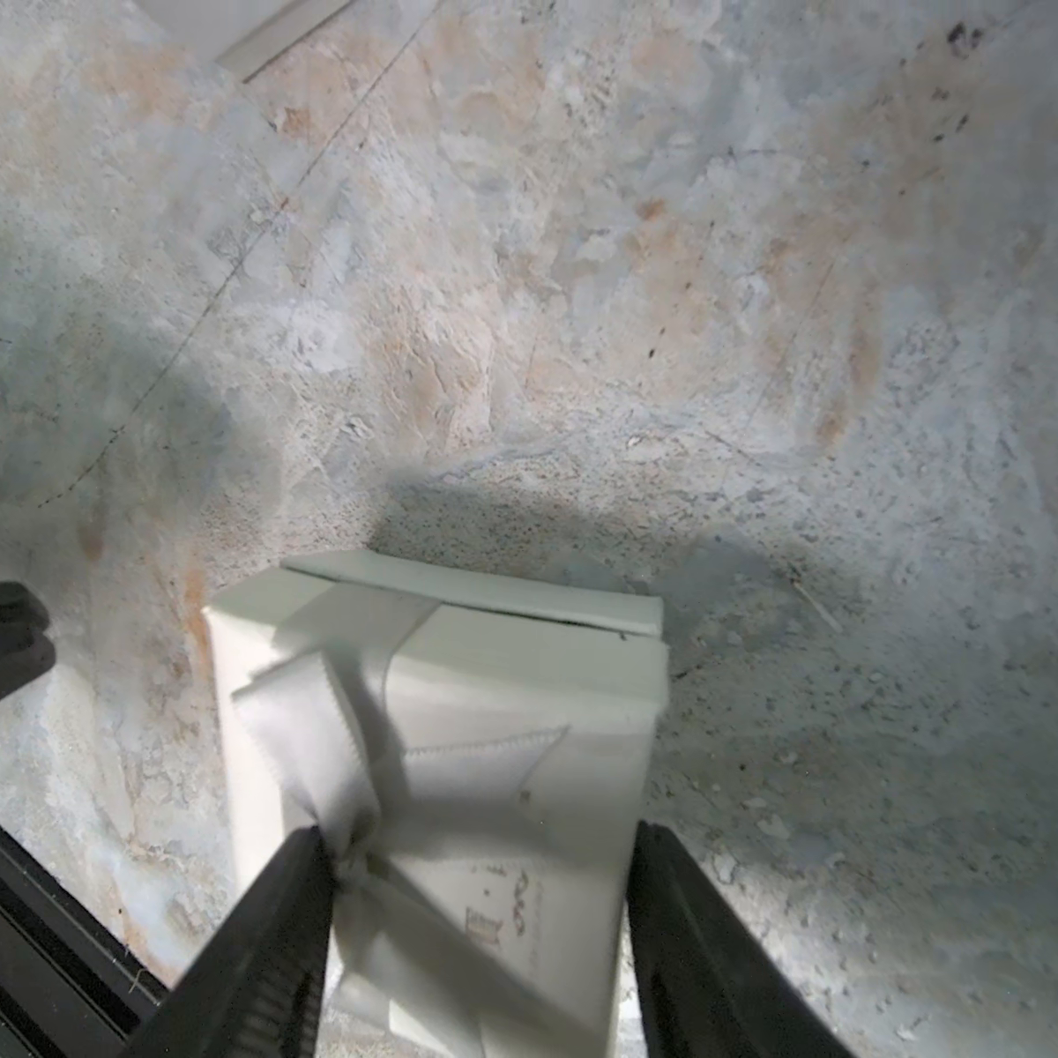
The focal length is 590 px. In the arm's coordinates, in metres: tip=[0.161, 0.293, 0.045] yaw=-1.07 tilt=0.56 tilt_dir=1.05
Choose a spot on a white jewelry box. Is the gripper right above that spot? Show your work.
White jewelry box: at (487, 733)
Spot straight below the gripper: (472, 862)
Offset right in the picture ≈ 0.005 m
Offset up in the picture ≈ 0.022 m
Picture right, in the arm's axes = (cos(yaw), sin(yaw)) = (cos(-1.07), sin(-1.07)) = (0.480, -0.877)
Picture up, in the arm's axes = (-sin(yaw), cos(yaw)) = (0.877, 0.480)
Move = offset right * picture right + offset up * picture up = 0.005 * (0.480, -0.877) + 0.022 * (0.877, 0.480) = (0.022, 0.006) m
New position = tip + move = (0.161, 0.293) + (0.022, 0.006) = (0.183, 0.299) m
Distance to move = sqrt(0.022^2 + 0.006^2) = 0.023 m
Lined up (within 0.02 m)? 0.023 >= 0.02, so no
